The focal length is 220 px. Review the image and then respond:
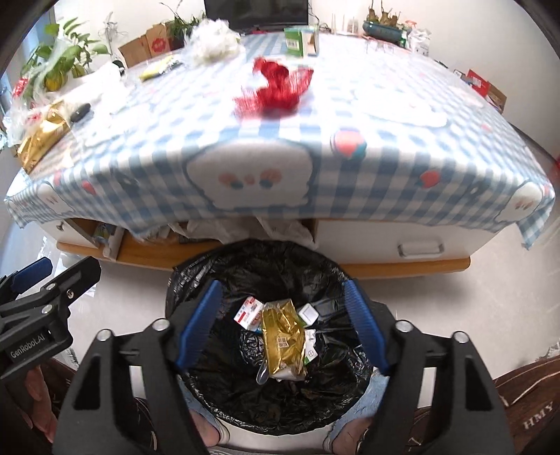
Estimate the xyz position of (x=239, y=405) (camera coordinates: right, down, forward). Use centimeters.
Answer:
(-6.7, 25.7, 22.9)

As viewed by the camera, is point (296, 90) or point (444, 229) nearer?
point (296, 90)

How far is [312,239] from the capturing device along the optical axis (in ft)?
1.053

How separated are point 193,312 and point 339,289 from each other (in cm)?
25.0

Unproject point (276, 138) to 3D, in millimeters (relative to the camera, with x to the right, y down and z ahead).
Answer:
(-6, -62, 140)

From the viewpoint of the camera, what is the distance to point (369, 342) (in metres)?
0.074

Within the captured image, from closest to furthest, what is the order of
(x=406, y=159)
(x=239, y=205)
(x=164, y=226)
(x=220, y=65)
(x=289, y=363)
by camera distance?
(x=406, y=159) → (x=239, y=205) → (x=220, y=65) → (x=289, y=363) → (x=164, y=226)

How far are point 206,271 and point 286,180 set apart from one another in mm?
200

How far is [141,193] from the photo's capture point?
179 mm

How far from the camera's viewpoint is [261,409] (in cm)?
24.0

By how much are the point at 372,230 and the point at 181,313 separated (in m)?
0.277

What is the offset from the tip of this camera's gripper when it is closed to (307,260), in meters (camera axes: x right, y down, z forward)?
(0.030, 0.011, 0.180)

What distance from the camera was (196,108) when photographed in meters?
0.175

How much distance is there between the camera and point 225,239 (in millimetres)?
359

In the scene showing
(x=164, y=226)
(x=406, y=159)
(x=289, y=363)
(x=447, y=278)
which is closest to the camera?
(x=406, y=159)

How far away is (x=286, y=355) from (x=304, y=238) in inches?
9.42

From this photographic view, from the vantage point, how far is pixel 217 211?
209 millimetres

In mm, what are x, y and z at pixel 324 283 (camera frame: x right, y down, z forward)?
(61, 87, 328)

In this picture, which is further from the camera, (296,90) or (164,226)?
(164,226)

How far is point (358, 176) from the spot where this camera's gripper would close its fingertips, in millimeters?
97

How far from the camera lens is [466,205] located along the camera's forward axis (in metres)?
0.168

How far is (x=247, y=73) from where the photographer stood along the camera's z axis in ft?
0.723

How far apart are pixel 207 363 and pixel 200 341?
0.270m

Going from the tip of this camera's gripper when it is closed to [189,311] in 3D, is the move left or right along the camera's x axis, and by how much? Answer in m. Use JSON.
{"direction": "left", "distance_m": 0.043}

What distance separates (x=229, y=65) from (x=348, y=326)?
0.428 metres

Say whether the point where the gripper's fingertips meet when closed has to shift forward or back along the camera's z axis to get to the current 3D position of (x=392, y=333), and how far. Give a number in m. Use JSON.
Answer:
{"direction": "back", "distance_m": 0.060}

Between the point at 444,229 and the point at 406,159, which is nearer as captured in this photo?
the point at 406,159
